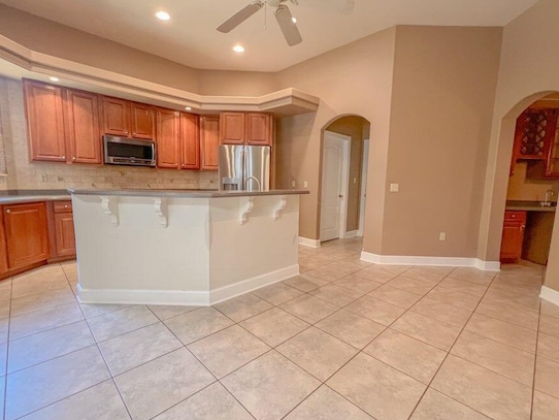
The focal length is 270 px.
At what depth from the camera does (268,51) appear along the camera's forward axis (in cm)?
453

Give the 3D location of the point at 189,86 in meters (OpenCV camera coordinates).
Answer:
(-1.75, -2.41, 5.33)

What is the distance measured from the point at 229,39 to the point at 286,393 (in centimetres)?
458

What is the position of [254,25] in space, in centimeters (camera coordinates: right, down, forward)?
(-34, -253, 375)

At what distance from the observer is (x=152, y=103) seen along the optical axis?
4751 millimetres

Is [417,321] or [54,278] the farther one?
[54,278]

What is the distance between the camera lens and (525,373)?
172cm

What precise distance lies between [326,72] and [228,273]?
3.72m

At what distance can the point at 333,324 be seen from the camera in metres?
2.29

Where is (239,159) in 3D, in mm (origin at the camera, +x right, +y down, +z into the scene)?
(-741, -944, 5093)

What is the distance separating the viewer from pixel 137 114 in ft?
15.2

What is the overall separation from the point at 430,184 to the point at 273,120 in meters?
2.99

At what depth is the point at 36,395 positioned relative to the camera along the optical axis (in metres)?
1.52

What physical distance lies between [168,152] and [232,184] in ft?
4.32

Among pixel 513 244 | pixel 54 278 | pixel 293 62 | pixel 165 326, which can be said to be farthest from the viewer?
pixel 293 62

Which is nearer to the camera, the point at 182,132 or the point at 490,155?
the point at 490,155

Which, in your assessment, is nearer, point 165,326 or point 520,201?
point 165,326

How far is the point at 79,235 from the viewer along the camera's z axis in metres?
2.55

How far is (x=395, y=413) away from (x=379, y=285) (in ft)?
6.12

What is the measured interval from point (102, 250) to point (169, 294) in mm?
750

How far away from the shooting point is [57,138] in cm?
398

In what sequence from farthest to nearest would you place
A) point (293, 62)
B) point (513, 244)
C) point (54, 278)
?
point (293, 62) → point (513, 244) → point (54, 278)

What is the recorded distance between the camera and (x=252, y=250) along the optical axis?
9.67 feet
